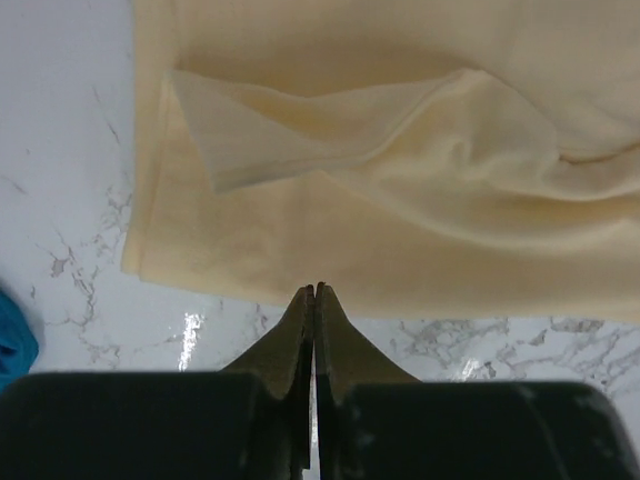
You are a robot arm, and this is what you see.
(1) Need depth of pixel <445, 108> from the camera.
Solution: around 6.0 inches
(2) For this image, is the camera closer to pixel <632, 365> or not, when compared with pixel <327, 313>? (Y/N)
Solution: N
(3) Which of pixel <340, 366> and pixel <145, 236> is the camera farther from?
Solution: pixel <145, 236>
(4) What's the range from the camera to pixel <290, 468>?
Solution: around 2.5 inches
